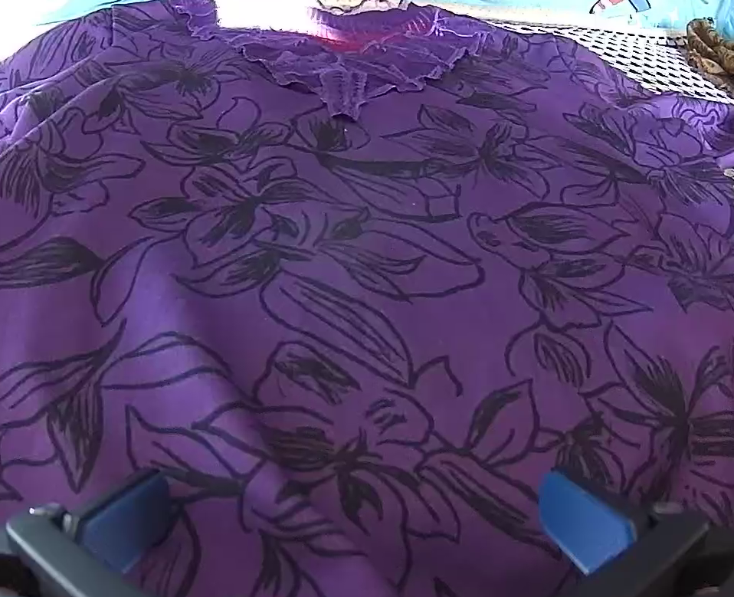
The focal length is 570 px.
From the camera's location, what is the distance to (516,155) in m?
0.331

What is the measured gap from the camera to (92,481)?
14.3 centimetres

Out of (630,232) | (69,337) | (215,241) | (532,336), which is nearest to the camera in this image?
(69,337)

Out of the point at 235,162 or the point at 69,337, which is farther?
the point at 235,162

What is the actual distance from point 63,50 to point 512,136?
0.327 meters

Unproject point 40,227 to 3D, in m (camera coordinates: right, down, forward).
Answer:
(-0.143, -0.034, 0.221)

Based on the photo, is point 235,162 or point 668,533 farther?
point 235,162

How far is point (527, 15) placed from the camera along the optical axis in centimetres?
61.2

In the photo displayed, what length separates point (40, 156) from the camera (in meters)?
0.249

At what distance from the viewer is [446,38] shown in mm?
466

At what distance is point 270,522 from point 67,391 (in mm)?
81

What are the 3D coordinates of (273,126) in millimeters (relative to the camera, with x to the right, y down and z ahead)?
(-51, -97, 308)

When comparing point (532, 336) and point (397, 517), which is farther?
point (532, 336)

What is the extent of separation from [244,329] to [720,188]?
304 mm

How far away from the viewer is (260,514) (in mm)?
141

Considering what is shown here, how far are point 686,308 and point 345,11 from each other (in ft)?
1.334

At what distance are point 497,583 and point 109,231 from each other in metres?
0.202

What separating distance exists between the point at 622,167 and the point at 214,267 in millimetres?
260

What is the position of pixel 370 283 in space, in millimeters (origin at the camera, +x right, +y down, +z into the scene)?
(1, -6, 220)

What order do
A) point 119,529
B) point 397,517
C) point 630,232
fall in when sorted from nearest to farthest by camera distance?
point 119,529 < point 397,517 < point 630,232

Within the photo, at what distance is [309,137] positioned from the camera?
30.8 centimetres

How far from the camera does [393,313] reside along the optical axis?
210mm

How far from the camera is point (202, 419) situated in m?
0.159
